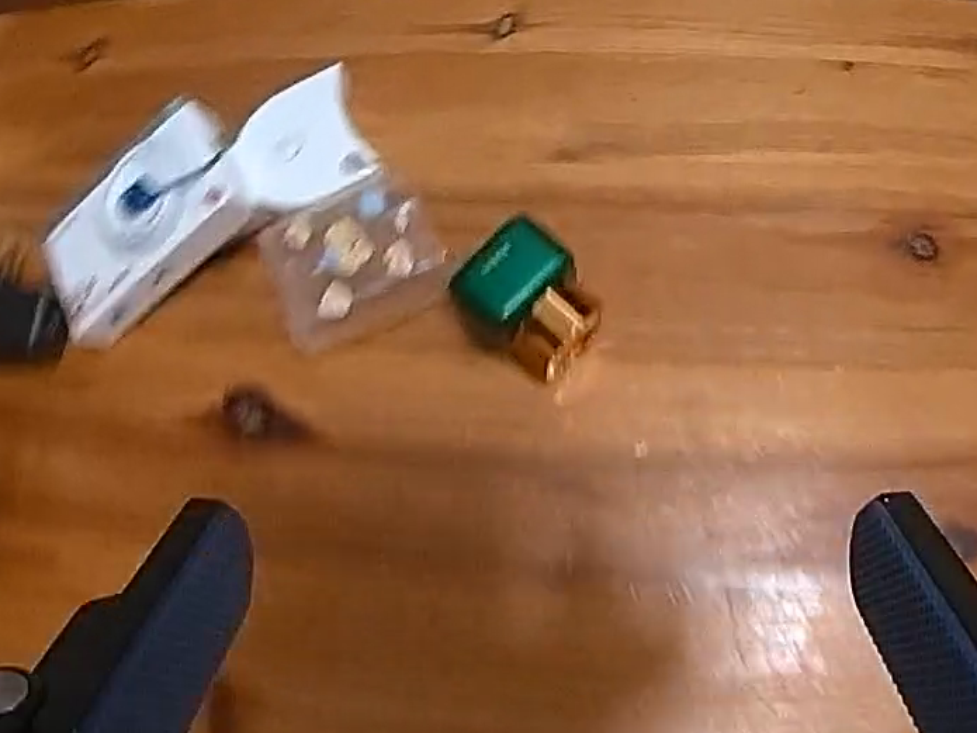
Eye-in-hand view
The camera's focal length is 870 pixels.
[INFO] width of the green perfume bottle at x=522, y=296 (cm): 5
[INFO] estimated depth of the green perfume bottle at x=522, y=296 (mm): 271
